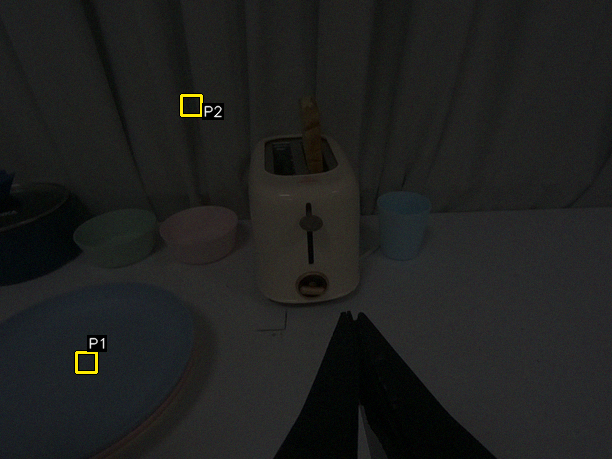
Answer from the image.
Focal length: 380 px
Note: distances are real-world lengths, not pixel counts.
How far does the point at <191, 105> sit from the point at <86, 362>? about 36.9 centimeters
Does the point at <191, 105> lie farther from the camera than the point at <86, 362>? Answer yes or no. yes
